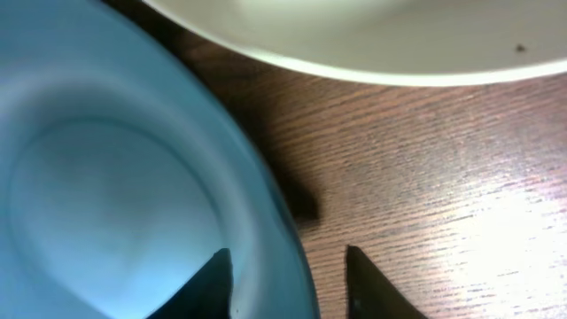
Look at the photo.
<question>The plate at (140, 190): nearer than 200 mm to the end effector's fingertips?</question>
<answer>Yes</answer>
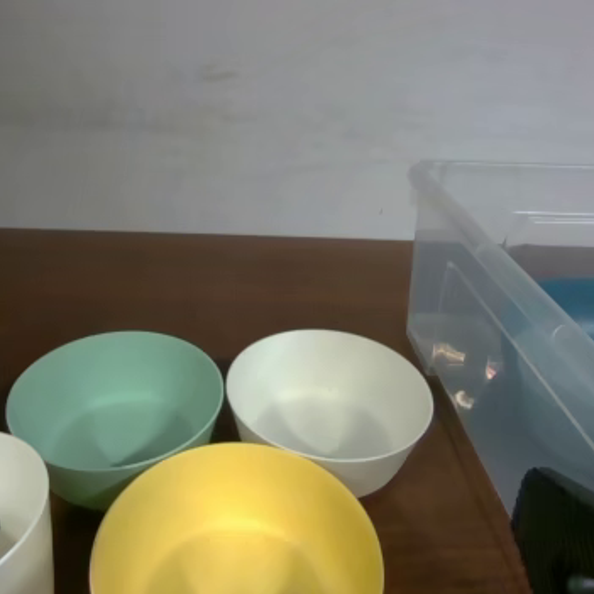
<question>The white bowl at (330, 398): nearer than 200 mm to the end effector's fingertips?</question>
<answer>No</answer>
